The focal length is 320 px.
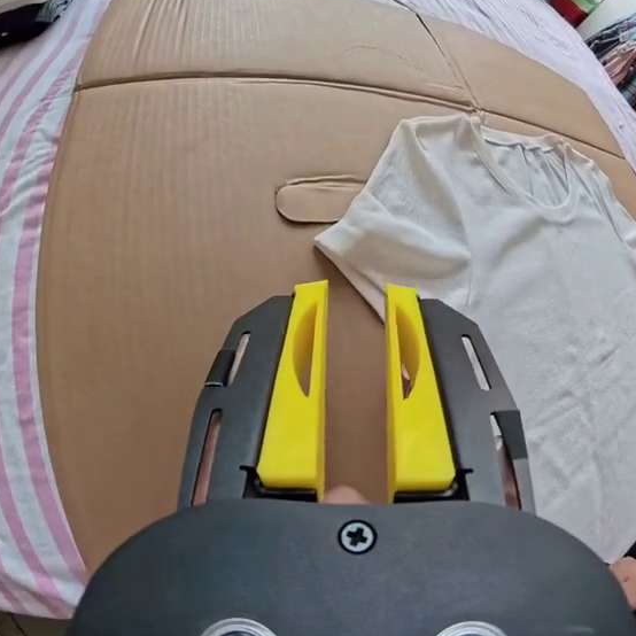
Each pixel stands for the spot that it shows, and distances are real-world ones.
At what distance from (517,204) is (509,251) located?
79 millimetres

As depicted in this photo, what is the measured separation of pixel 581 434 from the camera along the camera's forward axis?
29.4 centimetres

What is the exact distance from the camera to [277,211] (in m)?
0.255

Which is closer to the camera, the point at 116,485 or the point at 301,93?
the point at 116,485

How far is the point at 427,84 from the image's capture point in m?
0.352

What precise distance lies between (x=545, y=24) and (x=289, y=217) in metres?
1.571

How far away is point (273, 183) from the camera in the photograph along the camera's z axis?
26.0 cm

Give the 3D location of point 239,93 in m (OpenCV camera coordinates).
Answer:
(-0.083, -0.221, 0.270)

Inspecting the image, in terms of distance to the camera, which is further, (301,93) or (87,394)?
(301,93)

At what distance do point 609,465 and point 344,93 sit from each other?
587 mm

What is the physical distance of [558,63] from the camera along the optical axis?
25.37 inches

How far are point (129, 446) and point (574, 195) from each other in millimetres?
646

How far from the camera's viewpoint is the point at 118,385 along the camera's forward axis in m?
0.198

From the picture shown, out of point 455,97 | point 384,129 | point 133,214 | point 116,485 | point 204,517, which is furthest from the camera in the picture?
point 455,97

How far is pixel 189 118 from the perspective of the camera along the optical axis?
251mm

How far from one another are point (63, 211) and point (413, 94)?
16.04 inches

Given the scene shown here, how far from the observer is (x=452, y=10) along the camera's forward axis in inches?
20.03

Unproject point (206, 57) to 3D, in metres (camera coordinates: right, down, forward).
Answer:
(-0.129, -0.276, 0.268)

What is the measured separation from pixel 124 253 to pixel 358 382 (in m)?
0.203

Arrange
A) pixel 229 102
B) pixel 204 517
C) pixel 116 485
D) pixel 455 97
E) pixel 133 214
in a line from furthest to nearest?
pixel 455 97
pixel 229 102
pixel 133 214
pixel 116 485
pixel 204 517

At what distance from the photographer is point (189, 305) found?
0.731ft

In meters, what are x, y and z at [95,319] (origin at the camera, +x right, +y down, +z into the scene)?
(-0.159, 0.004, 0.202)

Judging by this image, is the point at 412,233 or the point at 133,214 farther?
the point at 412,233
